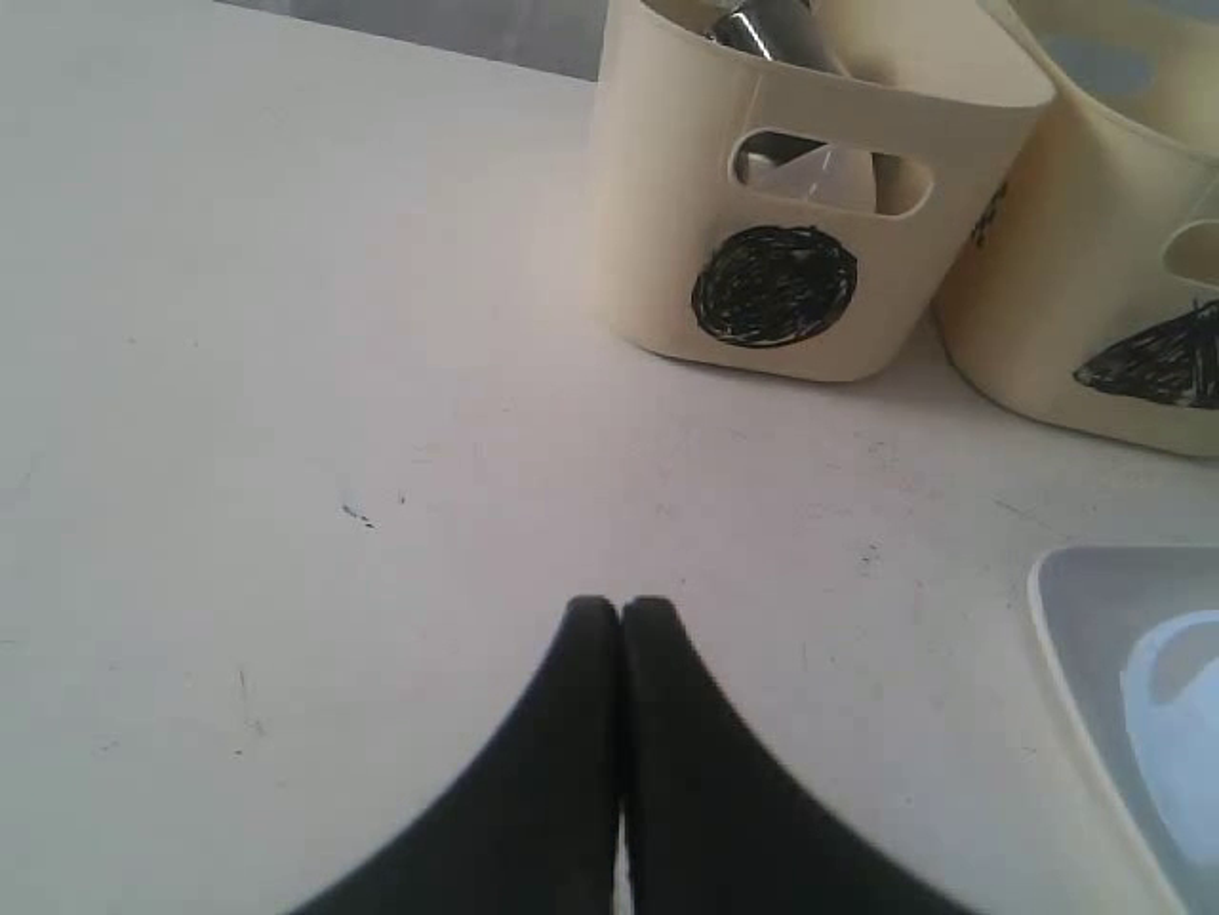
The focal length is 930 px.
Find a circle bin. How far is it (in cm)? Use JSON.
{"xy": [800, 191], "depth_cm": 37.2}
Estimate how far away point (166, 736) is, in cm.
23.6
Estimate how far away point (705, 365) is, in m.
0.43
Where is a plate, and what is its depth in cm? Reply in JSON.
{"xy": [1143, 706], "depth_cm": 31.9}
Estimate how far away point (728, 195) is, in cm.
35.7
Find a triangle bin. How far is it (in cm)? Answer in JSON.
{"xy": [1124, 248], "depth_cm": 38.0}
